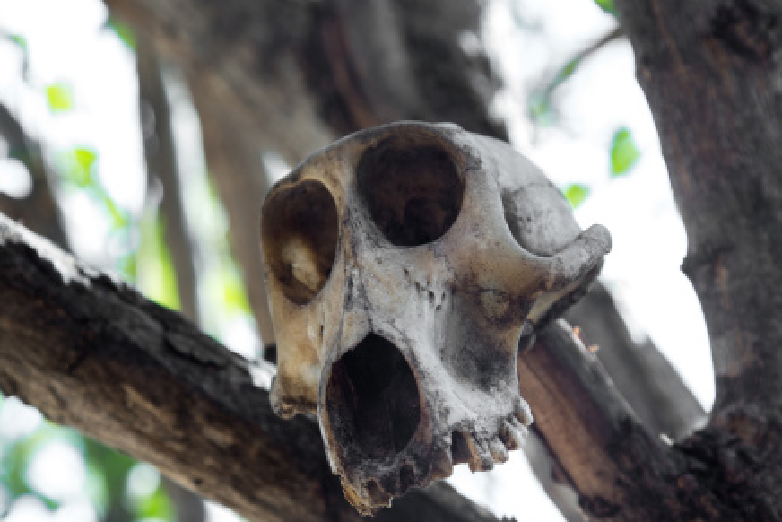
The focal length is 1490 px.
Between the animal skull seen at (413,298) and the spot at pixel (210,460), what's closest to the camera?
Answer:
the animal skull seen at (413,298)
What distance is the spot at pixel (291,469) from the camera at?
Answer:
about 406 mm
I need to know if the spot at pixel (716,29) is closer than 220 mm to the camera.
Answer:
no
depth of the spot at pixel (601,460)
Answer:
about 406 mm
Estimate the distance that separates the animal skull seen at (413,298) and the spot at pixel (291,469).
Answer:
about 80 mm
